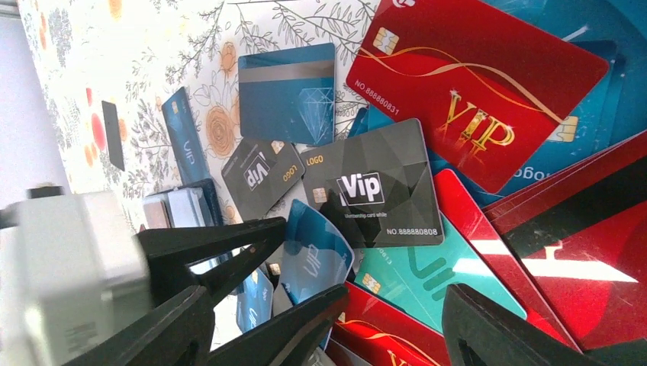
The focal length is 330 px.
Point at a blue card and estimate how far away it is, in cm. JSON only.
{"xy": [286, 76], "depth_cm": 19.2}
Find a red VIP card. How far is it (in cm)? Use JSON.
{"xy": [457, 68], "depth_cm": 12.5}
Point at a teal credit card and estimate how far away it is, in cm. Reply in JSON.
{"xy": [407, 274], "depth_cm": 15.9}
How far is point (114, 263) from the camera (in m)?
0.082
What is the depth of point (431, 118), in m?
0.135
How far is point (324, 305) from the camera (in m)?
0.148
